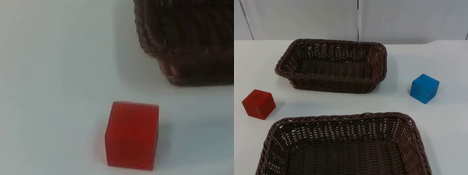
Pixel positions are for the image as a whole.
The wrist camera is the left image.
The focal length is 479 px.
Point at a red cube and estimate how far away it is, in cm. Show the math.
Pixel: (131, 136)
Edges: (127, 168), (135, 102)
Apparent size = √((135 - 127)² + (168 - 102)²) = 66 px
Physical size ≈ 6.8 cm
Distance = focal length · physical size / apparent size = 479 · 6.8 / 66 = 49.4 cm
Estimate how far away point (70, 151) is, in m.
0.518
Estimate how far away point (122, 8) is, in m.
0.679
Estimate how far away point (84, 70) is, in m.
0.599
